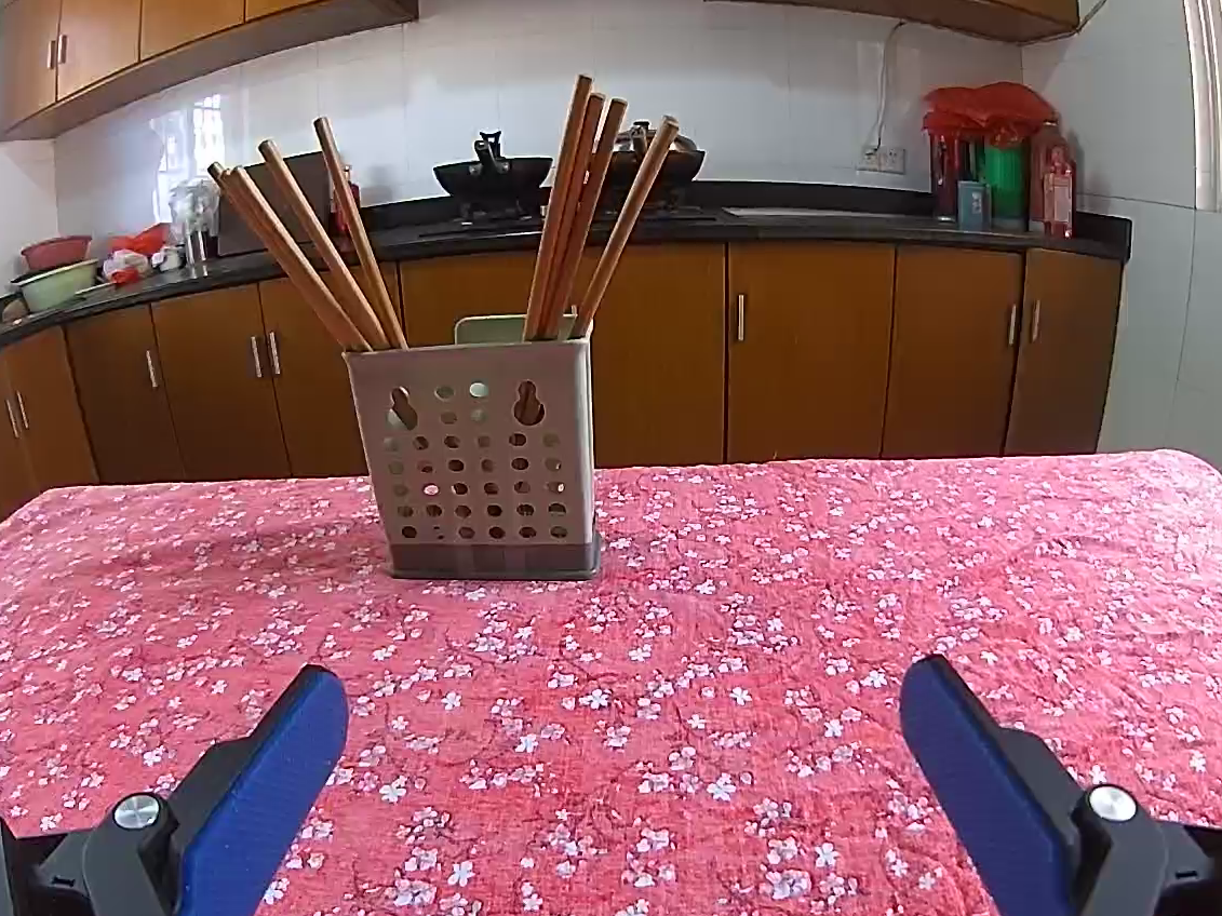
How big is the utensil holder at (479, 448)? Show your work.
Real size ≈ 14.9 cm
Edges: (466, 320), (478, 578)
Size in pixels = √((478 - 466)² + (578 - 320)²) = 258 px
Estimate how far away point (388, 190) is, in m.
1.812
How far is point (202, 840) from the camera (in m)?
0.061
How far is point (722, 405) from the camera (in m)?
1.539
